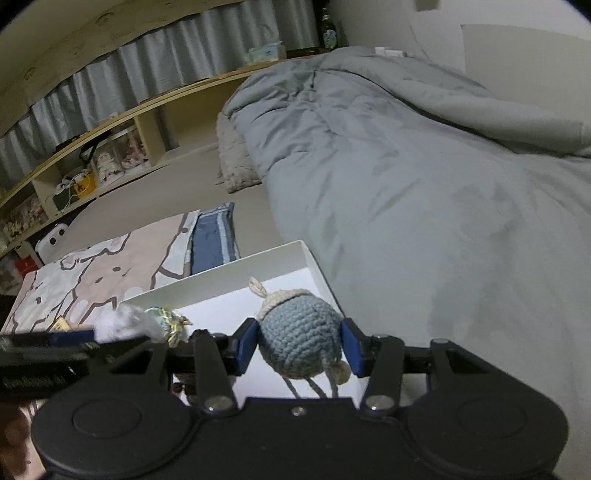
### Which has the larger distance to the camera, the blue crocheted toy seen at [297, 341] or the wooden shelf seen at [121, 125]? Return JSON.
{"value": "wooden shelf"}

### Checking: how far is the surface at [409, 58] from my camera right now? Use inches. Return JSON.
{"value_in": 23}

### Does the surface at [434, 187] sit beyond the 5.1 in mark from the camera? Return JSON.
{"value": true}

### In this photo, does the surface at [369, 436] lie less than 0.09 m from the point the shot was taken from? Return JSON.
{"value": true}

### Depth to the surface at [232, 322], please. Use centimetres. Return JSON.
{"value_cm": 36}

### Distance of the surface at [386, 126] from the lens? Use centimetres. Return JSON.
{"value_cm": 45}

